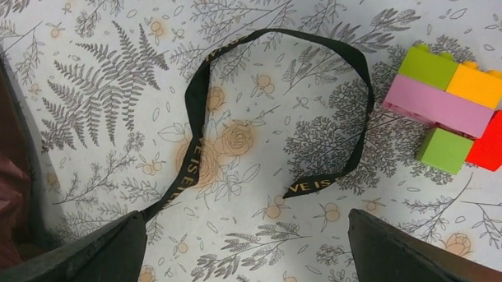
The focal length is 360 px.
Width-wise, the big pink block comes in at 2 cm.
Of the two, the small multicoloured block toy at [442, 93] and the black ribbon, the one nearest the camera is the small multicoloured block toy.
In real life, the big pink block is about 6 cm long.
